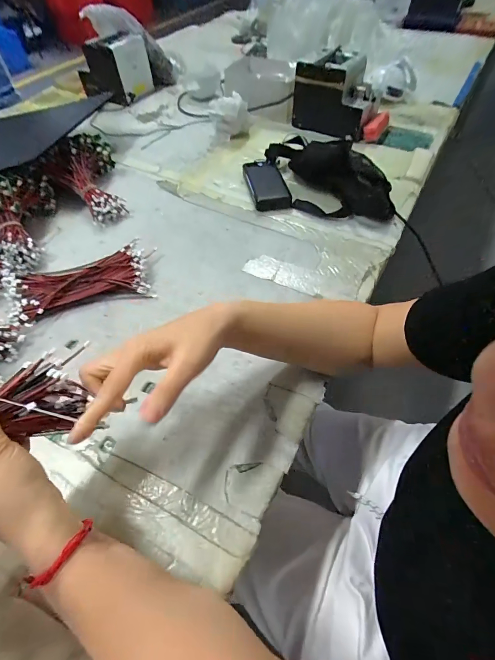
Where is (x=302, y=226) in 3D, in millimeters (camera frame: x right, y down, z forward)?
(104, -197, 640)

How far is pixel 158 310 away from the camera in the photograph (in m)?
0.517

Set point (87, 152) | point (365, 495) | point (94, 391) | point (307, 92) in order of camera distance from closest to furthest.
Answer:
point (94, 391) → point (365, 495) → point (87, 152) → point (307, 92)

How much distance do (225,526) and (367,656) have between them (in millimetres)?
264

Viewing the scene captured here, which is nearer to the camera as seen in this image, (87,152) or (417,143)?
(87,152)

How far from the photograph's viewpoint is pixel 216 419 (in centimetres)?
41.0

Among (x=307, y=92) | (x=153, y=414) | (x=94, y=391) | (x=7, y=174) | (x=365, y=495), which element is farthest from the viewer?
(x=307, y=92)

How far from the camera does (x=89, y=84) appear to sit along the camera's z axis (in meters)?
1.006

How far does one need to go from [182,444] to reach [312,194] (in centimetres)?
55.6

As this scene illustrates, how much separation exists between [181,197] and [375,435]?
621 mm

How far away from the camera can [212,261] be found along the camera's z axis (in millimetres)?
579

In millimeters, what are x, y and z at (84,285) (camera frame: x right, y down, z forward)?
(-251, -68, 519)

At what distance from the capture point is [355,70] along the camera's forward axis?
33.29 inches

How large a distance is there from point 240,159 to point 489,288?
0.666 m

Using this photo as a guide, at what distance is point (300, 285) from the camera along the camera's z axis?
0.544 metres

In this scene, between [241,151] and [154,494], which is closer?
[154,494]

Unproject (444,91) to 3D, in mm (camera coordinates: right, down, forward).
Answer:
(635, -769, 1080)

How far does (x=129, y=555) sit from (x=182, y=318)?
0.202 metres

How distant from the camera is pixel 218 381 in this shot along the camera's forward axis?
1.436 ft

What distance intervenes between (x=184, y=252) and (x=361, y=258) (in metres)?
0.306

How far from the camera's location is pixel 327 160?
0.748 m

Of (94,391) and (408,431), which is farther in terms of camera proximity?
(408,431)

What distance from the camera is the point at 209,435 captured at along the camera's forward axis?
40.1cm
